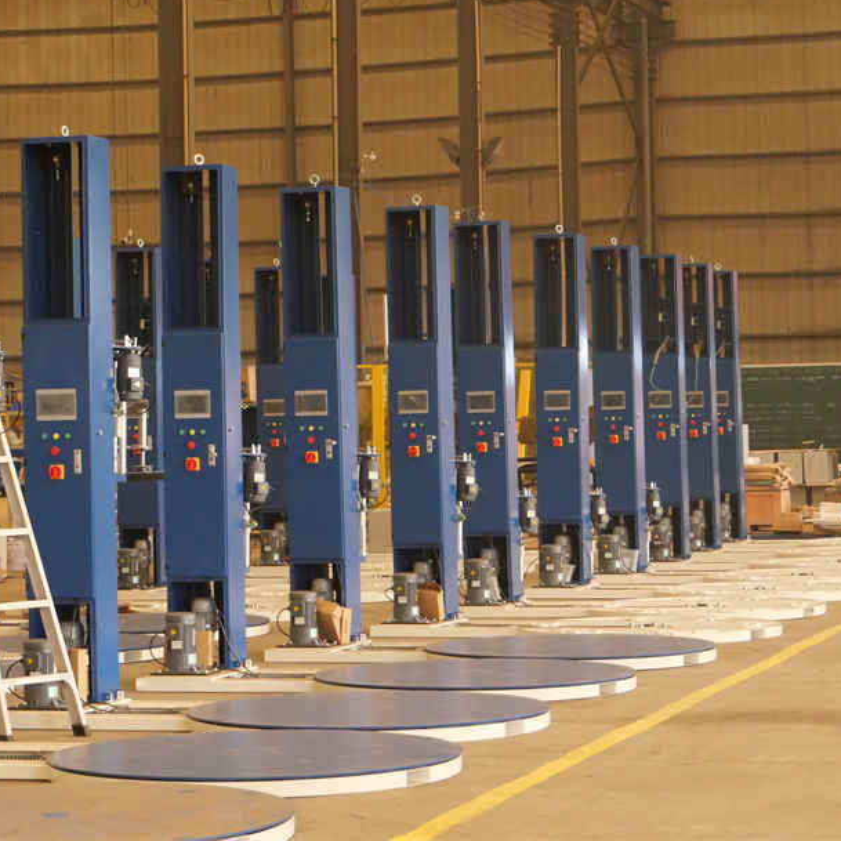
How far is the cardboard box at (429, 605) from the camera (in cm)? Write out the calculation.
Endpoints: (428, 582), (432, 623)
Actual size ≈ 26.5 cm
Apparent size = √((432 - 428)² + (623 - 582)²) = 41 px
Focal length ≈ 2790 px
Depth = focal length · actual size / apparent size = 2790 · 26.5 / 41 = 1803.3 cm
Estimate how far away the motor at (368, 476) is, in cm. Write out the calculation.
Endpoints: (369, 445), (371, 507)
Actual size ≈ 37.3 cm
Apparent size = √((371 - 369)² + (507 - 445)²) = 62 px
Depth = focal length · actual size / apparent size = 2790 · 37.3 / 62 = 1678.5 cm
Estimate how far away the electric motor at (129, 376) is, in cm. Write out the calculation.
Endpoints: (128, 342), (131, 403)
Actual size ≈ 29.6 cm
Apparent size = √((131 - 128)² + (403 - 342)²) = 61 px
Depth = focal length · actual size / apparent size = 2790 · 29.6 / 61 = 1353.8 cm
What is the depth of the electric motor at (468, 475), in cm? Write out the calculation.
Endpoints: (468, 453), (468, 503)
Actual size ≈ 33.2 cm
Apparent size = 503 - 453 = 50 px
Depth = focal length · actual size / apparent size = 2790 · 33.2 / 50 = 1852.6 cm
